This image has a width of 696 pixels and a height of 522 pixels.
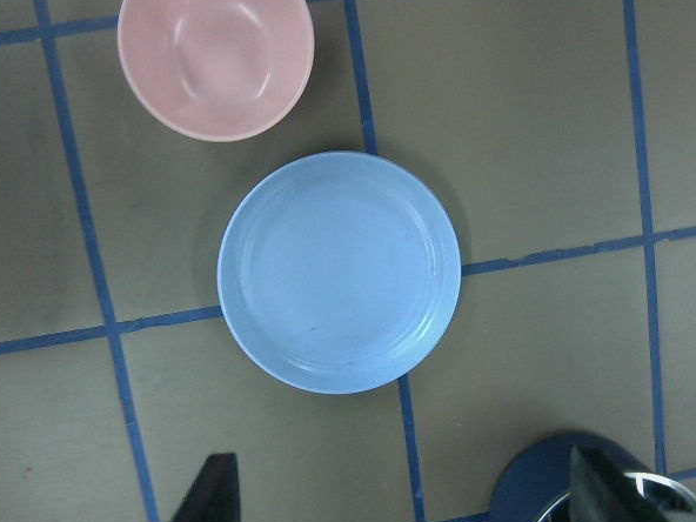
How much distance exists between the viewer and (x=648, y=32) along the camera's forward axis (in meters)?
0.466

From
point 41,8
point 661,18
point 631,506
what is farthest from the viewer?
point 661,18

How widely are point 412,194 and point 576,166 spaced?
0.504ft

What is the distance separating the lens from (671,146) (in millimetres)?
481

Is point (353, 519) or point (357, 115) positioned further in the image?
point (353, 519)

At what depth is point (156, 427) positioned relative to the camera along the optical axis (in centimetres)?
48.1

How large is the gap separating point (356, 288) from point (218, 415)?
16.6cm

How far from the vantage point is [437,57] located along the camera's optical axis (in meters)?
0.454

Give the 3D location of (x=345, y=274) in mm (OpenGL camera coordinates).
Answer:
(-2, -12, -471)

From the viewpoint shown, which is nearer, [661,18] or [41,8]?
[41,8]

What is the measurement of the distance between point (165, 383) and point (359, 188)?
23.7 cm

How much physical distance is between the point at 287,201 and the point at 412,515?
12.39 inches

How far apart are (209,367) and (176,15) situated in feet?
0.936

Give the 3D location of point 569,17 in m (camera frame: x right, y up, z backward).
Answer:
(0.187, 0.206, -0.459)

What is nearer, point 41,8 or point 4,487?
point 41,8

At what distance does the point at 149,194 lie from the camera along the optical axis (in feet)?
1.488

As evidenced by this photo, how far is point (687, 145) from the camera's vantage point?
18.98 inches

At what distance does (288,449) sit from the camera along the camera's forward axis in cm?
49.3

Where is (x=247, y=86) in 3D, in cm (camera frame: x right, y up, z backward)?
(-8.0, 13.9, -43.9)

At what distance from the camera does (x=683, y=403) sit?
51.7 centimetres

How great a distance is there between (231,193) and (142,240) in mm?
83

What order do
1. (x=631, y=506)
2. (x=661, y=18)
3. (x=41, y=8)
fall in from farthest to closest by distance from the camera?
1. (x=661, y=18)
2. (x=41, y=8)
3. (x=631, y=506)

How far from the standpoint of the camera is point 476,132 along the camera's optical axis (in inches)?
18.32
